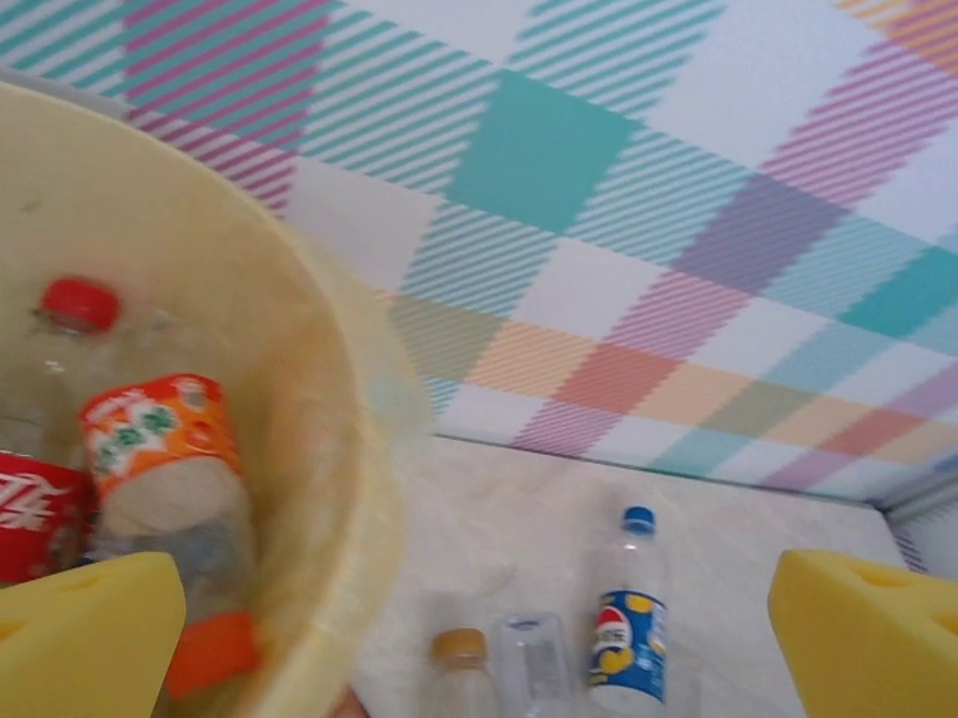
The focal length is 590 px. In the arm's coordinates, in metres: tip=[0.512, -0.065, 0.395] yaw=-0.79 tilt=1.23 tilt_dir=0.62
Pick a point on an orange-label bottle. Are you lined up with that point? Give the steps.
Orange-label bottle: at (157, 433)
Spot straight below the gripper: (339, 699)
Error right in the image ≈ -0.071 m
Error up in the image ≈ 0.090 m
Image right, in the arm's axes = (cos(yaw), sin(yaw)) = (cos(-0.79), sin(-0.79)) = (0.704, -0.710)
Image up, in the arm's axes = (-sin(yaw), cos(yaw)) = (0.710, 0.704)
Move = error right · image right + error up · image up = -0.071 · (0.704, -0.710) + 0.090 · (0.710, 0.704) = (0.014, 0.114) m
Goal = tip + move = (0.512, -0.065) + (0.014, 0.114) = (0.526, 0.049) m
Length of the move = √(0.014² + 0.114²) = 0.115 m
Lined up (within 0.02 m)? 0.115 ≥ 0.02, so no
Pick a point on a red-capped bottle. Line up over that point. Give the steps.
Red-capped bottle: at (78, 302)
Spot straight below the gripper: (339, 699)
Error right in the image ≈ -0.127 m
Error up in the image ≈ 0.161 m
Image right, in the arm's axes = (cos(yaw), sin(yaw)) = (cos(-0.79), sin(-0.79)) = (0.704, -0.710)
Image up, in the arm's axes = (-sin(yaw), cos(yaw)) = (0.710, 0.704)
Move = error right · image right + error up · image up = -0.127 · (0.704, -0.710) + 0.161 · (0.710, 0.704) = (0.025, 0.204) m
Goal = tip + move = (0.512, -0.065) + (0.025, 0.204) = (0.537, 0.139) m
Length of the move = √(0.025² + 0.204²) = 0.206 m
Lined up before moving (within 0.02 m)? 0.206 ≥ 0.02, so no
